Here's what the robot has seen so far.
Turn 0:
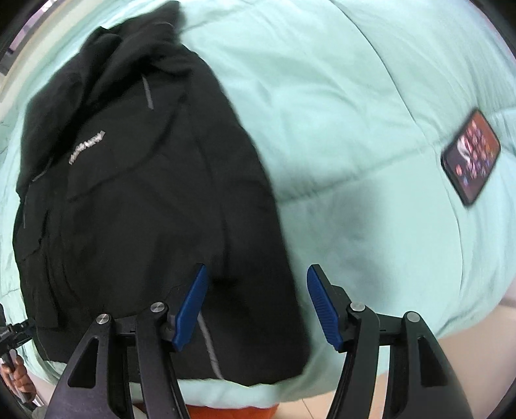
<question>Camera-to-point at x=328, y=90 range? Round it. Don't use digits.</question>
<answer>twenty centimetres</answer>
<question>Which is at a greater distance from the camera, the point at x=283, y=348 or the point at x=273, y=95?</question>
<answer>the point at x=273, y=95</answer>
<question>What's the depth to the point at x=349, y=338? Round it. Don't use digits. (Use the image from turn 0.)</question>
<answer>six centimetres</answer>
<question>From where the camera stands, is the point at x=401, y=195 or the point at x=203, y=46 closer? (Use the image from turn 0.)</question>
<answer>the point at x=401, y=195</answer>
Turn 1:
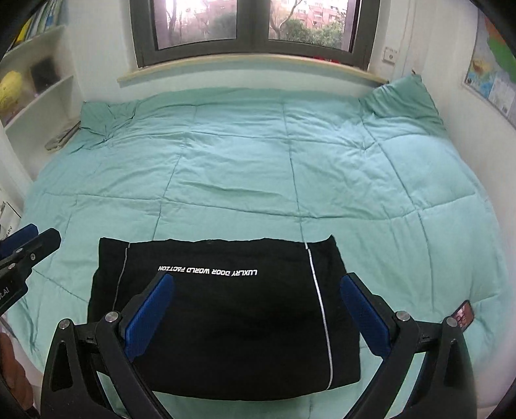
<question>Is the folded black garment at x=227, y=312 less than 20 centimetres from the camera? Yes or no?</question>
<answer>no</answer>
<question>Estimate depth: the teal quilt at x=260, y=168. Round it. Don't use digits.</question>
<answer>sixty-one centimetres</answer>
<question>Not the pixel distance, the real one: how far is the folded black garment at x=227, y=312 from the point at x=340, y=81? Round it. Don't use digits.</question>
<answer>one hundred two centimetres</answer>
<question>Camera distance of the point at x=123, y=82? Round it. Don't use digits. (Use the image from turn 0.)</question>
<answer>eighteen centimetres</answer>
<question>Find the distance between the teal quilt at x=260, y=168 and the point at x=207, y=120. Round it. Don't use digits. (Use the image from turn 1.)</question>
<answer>thirty-five centimetres</answer>
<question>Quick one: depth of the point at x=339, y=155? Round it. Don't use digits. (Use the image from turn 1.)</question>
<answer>sixty-four centimetres</answer>
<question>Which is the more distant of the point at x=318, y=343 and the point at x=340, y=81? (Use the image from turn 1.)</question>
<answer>the point at x=340, y=81</answer>
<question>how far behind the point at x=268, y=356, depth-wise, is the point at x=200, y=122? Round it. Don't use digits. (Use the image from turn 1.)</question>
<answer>forty-nine centimetres</answer>
